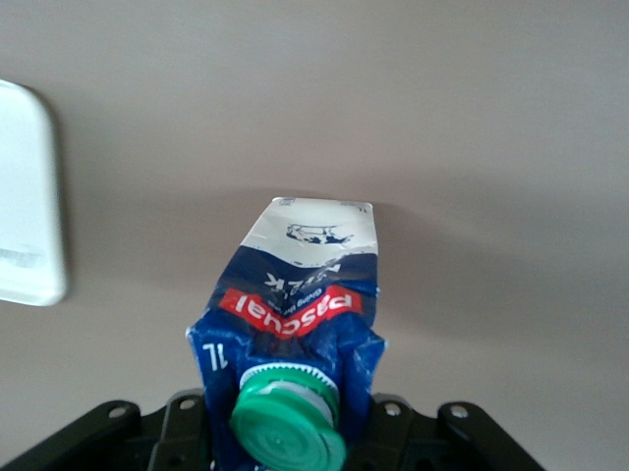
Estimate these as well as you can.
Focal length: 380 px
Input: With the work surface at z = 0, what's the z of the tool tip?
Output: Roughly 0.187 meters.
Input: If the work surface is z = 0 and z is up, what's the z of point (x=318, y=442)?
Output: Roughly 0.249 meters.
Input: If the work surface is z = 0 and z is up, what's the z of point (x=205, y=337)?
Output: Roughly 0.235 meters.
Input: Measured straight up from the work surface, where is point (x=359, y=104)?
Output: Roughly 0.000 meters.
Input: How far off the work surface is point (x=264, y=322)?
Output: Roughly 0.223 meters.
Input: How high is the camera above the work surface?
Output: Roughly 0.320 meters.
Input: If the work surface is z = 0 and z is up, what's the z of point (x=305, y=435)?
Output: Roughly 0.248 meters.
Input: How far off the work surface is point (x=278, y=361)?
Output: Roughly 0.237 meters.
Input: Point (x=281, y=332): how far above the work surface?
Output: Roughly 0.223 meters.
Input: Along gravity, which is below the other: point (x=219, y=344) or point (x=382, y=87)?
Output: Point (x=382, y=87).
